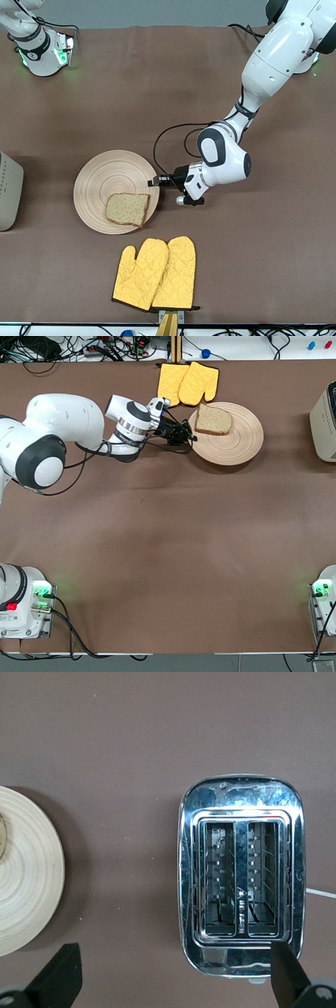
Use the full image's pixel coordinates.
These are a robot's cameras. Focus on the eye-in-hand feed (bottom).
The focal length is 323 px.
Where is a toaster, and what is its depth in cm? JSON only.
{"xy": [240, 878], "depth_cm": 39.4}
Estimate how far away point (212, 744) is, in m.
0.56
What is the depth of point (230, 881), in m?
0.43
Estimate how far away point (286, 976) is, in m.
0.12
